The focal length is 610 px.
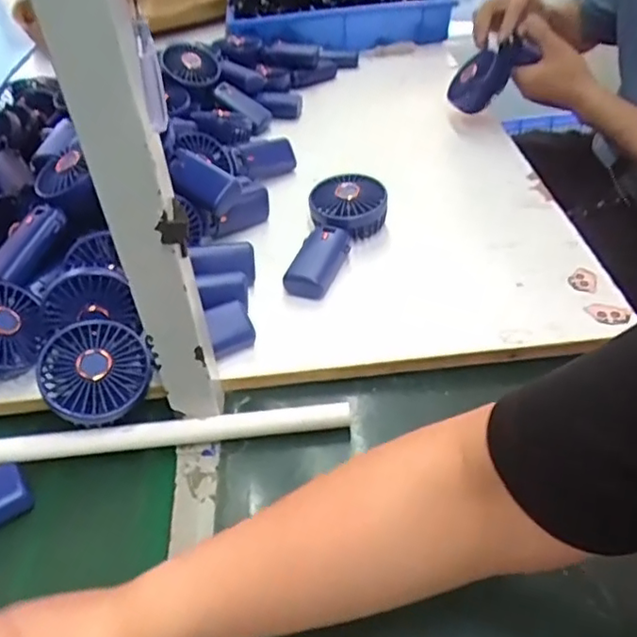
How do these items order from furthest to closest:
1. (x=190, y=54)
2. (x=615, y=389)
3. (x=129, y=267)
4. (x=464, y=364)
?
1. (x=190, y=54)
2. (x=464, y=364)
3. (x=129, y=267)
4. (x=615, y=389)

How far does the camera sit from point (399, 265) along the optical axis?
661 millimetres

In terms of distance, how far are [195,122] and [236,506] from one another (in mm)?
515

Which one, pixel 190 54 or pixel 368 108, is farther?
pixel 368 108

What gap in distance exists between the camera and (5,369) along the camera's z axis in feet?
1.697

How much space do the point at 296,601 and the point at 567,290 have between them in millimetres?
415

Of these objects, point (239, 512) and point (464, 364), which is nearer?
point (239, 512)

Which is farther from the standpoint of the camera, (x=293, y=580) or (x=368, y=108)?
(x=368, y=108)

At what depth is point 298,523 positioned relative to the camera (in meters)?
0.345

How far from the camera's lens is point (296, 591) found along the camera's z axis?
33.7cm

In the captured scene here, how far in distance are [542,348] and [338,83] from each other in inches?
25.37

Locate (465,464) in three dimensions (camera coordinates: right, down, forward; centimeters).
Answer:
(8.3, 8.2, 34.4)

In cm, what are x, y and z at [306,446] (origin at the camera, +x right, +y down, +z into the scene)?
(-1.0, 10.6, 50.4)

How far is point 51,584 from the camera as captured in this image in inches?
18.37

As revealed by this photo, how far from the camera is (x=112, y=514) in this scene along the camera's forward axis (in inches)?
19.28

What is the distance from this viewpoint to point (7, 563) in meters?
0.467

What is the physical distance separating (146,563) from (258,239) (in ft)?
1.198

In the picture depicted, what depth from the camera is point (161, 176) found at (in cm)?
37.0

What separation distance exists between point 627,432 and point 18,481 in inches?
17.13

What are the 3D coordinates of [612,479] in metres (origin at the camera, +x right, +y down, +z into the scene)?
(0.136, 0.074, 0.282)

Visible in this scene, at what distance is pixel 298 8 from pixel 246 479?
882 millimetres

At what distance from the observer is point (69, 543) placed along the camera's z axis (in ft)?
1.568

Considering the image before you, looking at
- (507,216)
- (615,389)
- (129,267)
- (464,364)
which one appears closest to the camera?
(615,389)
